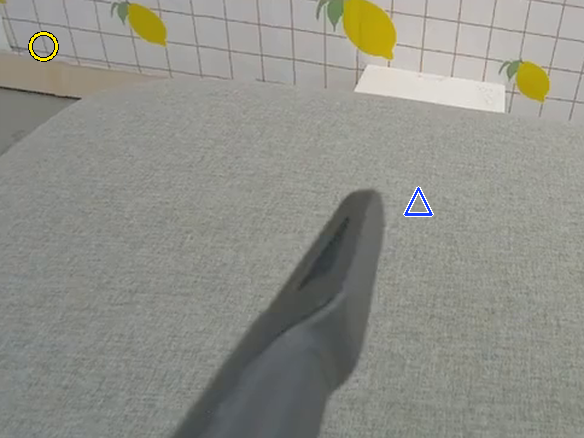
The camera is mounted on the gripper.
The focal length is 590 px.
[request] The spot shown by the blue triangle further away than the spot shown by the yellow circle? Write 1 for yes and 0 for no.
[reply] 0
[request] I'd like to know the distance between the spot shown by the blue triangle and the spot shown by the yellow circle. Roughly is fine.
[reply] 95 cm
